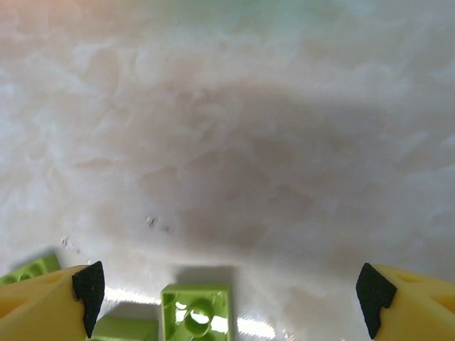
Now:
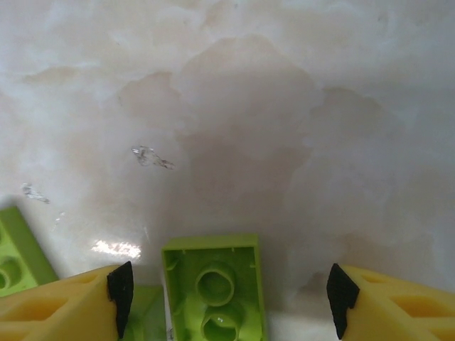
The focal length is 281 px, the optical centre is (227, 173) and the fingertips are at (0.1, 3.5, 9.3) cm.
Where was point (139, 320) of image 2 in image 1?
out of view
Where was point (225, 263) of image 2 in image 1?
[206, 305]
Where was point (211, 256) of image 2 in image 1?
[197, 299]
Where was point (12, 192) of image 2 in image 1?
[54, 243]
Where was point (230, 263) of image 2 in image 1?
[210, 305]
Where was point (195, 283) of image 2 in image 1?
[183, 319]
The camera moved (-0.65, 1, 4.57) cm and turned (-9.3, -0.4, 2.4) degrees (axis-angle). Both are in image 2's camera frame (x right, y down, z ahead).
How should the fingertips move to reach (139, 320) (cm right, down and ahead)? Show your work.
Match in image 1: out of view, so can't triangulate
Depth by eye ≈ 9.1 cm
Right of the camera = (x - centre x) · depth / focal length = (139 - 227) · 9.1 / 281 = -2.8 cm
Down from the camera = (y - centre y) · depth / focal length = (320 - 173) · 9.1 / 281 = 4.8 cm
From the fingertips = (right, down, depth) - fingertips = (-2.8, 4.8, 9.1) - (0.1, 3.5, 9.3) = (-2.9, 1.3, -0.2) cm
Between the fingers? maybe
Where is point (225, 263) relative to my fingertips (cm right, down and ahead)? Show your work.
Match in image 1: (206, 305)
Lens distortion: small
Corrected for the turn = (206, 305) rotated by (9.3, 0.4, -2.4) degrees = (213, 253)
Shift in x = 213 - 225 = -12 px
Pixels from centre = 213 - 227 = -14 px
Depth = (focal length · move right - pixels from centre · move ahead) / shift = (281 · (-0.65) - (-14) · 4.57) / (-12) = (-182.65 - (-63.98)) / (-12) = -118.67 / (-12) = 9.9 cm
Right of the camera = (x - centre x) · depth / focal length = (225 - 227) · 9.9 / 281 = -0.1 cm
Down from the camera = (y - centre y) · depth / focal length = (263 - 173) · 9.9 / 281 = 3.2 cm
From the fingertips = (right, down, depth) - fingertips = (-0.1, 3.2, 9.9) - (0.1, 3.5, 9.3) = (-0.2, -0.3, 0.6) cm
Between the fingers? maybe
